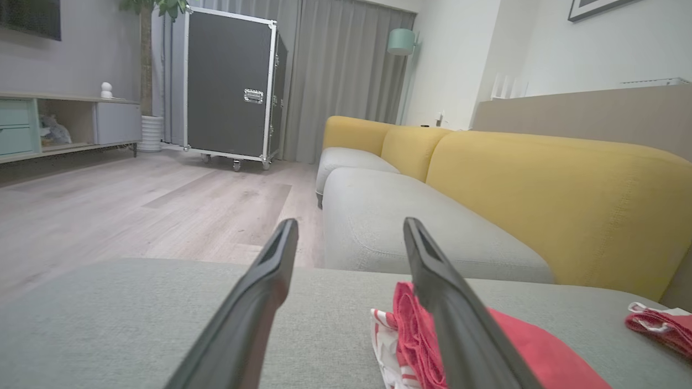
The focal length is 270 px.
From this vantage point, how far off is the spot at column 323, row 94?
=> I'd estimate 3410 mm.
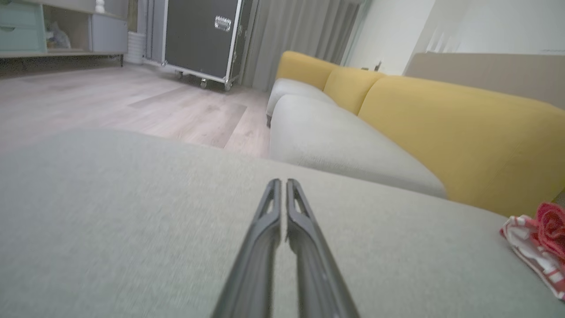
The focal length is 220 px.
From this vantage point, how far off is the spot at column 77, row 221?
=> I'd estimate 184 mm.
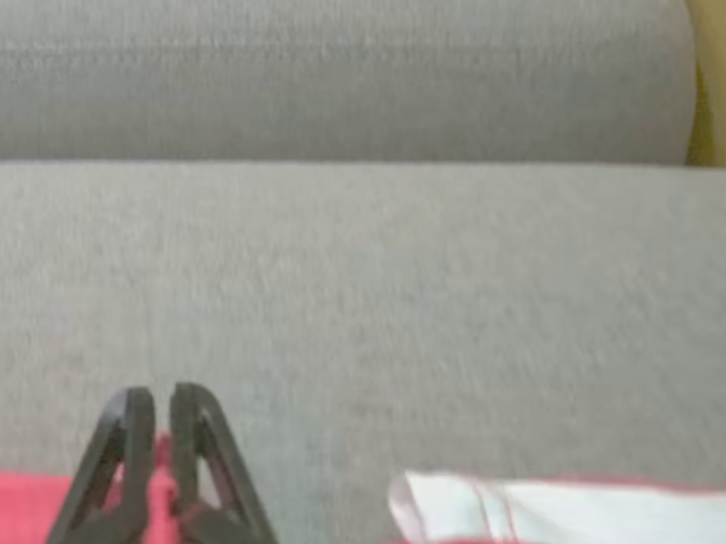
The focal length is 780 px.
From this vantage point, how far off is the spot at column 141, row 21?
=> I'd estimate 389 mm.
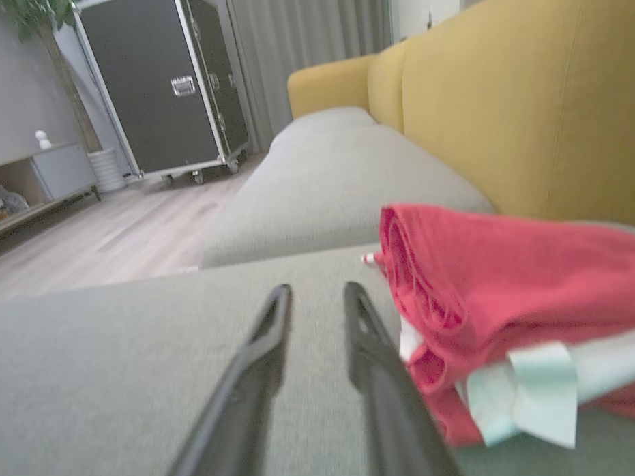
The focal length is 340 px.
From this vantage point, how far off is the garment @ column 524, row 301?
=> I'd estimate 175 mm.
